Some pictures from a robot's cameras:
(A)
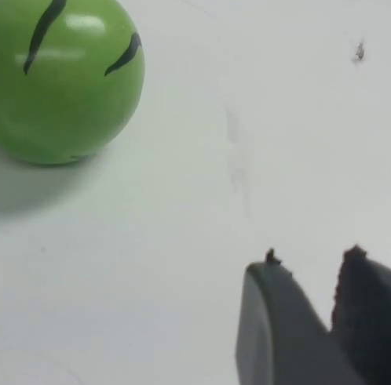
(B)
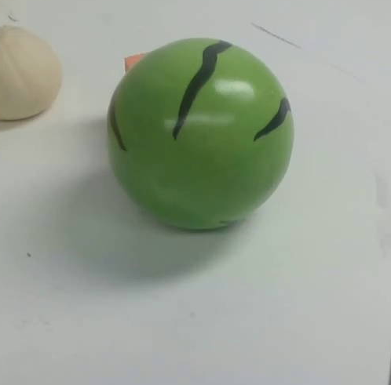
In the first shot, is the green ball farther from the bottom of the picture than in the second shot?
yes
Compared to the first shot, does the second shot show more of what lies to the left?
yes
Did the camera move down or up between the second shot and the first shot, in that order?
down
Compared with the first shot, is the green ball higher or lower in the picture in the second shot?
lower
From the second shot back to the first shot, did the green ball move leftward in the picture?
yes
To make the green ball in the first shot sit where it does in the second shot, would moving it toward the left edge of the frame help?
no
